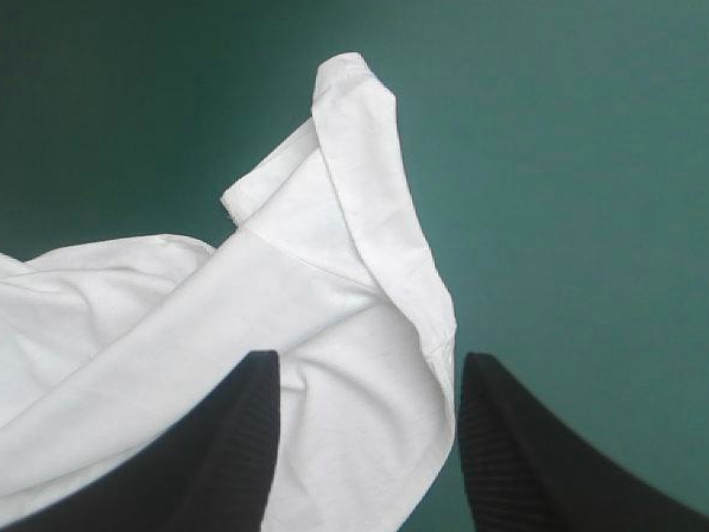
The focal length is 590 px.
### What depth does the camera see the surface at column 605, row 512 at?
68 millimetres

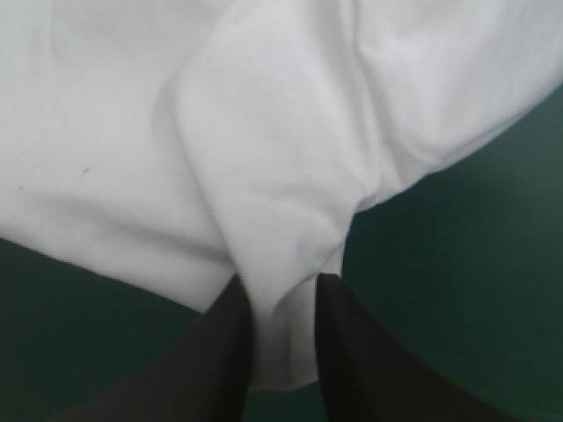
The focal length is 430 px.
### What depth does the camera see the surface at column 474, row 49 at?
134 millimetres

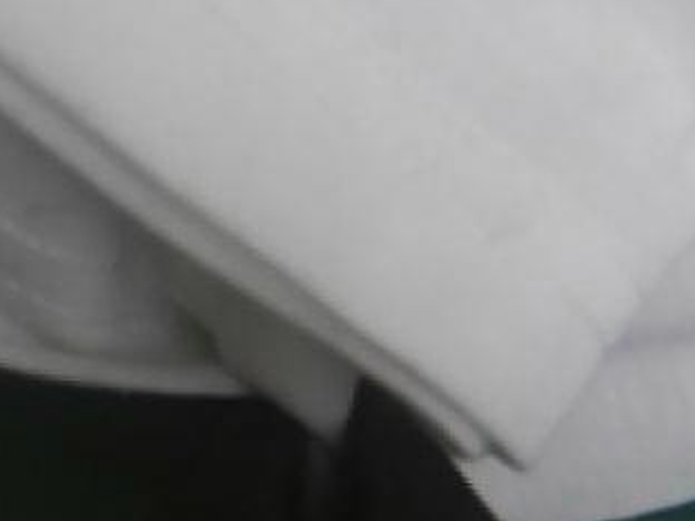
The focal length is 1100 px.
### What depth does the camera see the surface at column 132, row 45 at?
81 millimetres

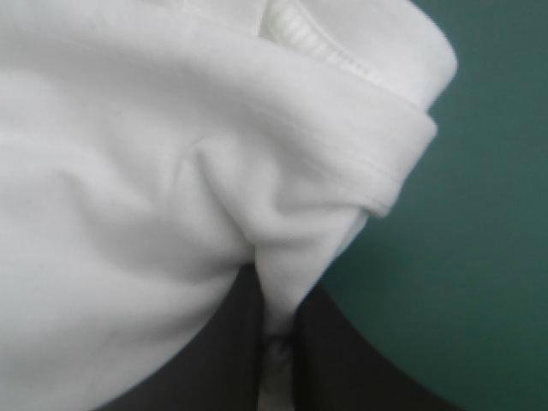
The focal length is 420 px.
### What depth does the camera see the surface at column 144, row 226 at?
123 millimetres

